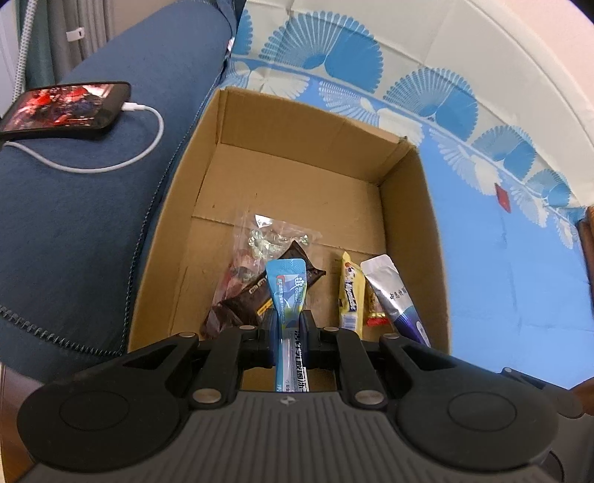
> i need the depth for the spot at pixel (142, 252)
28.0cm
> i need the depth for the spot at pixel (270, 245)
32.3cm
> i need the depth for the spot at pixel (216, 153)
36.8cm
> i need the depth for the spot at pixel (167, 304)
25.0cm
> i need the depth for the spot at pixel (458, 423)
4.3cm
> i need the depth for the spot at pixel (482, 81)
45.9cm
